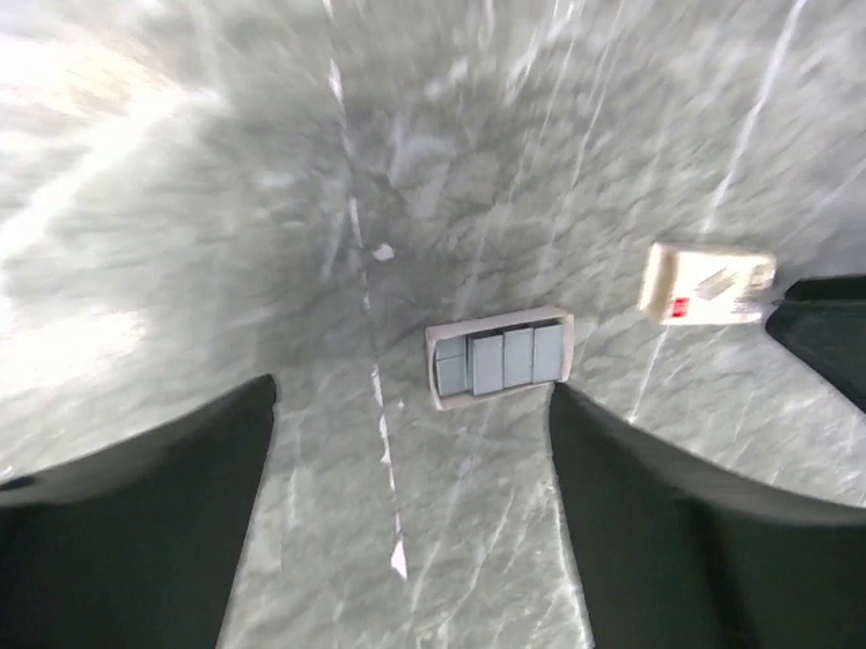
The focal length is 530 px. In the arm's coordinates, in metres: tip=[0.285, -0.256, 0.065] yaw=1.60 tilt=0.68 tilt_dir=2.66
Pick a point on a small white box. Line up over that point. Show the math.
Small white box: pixel (696, 284)
Where the gripper would land: (365, 336)
Error right in the picture ≈ 0.136 m
Error up in the picture ≈ 0.014 m
Picture right, in the arm's axes = (cos(yaw), sin(yaw)) = (cos(1.60), sin(1.60)) = (-0.029, 1.000)
Picture up, in the arm's axes = (-sin(yaw), cos(yaw)) = (-1.000, -0.029)
Move = error right × picture right + error up × picture up = 0.136 × (-0.029, 1.000) + 0.014 × (-1.000, -0.029) = (-0.018, 0.136) m
Target = tip + move = (0.285, -0.256) + (-0.018, 0.136) = (0.267, -0.120) m
Distance to move = √((-0.018)² + 0.136²) = 0.137 m
Lined up already (within 0.02 m)? 0.137 ≥ 0.02, so no
